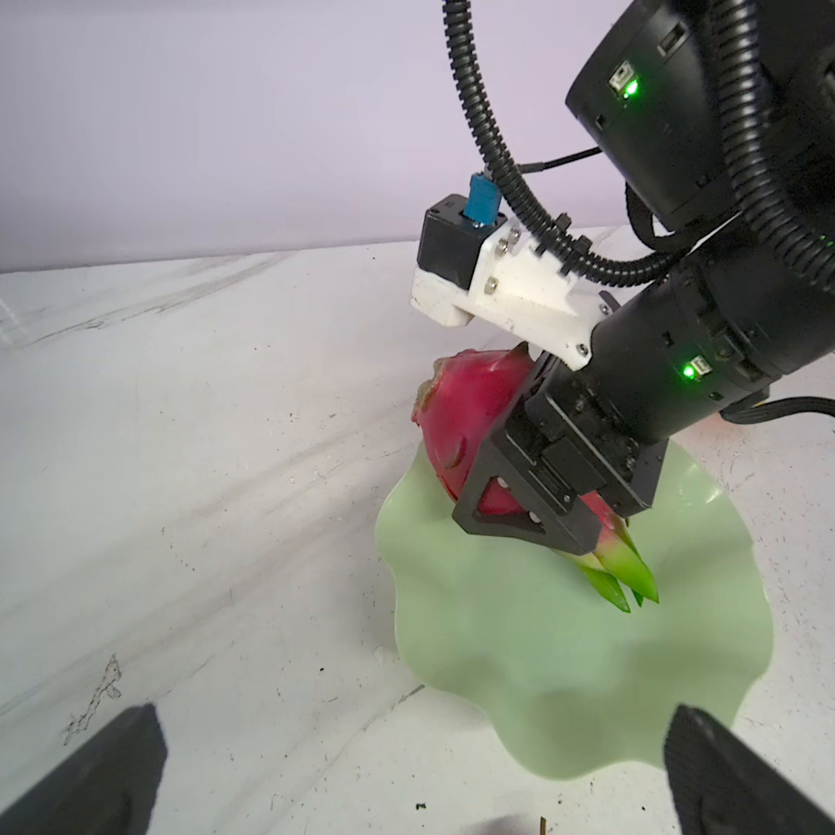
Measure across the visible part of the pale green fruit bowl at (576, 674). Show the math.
Real size ≈ 21.2 cm
Edge pixels: (395, 617), (768, 607)
Apparent size = √((768 - 395)² + (617 - 607)²) = 373 px
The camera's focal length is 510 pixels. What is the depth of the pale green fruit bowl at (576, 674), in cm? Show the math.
Distance = focal length × real size / apparent size = 510 × 21.2 / 373 = 29.0 cm
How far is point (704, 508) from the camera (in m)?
0.335
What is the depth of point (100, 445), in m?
0.410
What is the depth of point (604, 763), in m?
0.243
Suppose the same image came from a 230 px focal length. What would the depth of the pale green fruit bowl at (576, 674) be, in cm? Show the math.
Distance = focal length × real size / apparent size = 230 × 21.2 / 373 = 13.1 cm
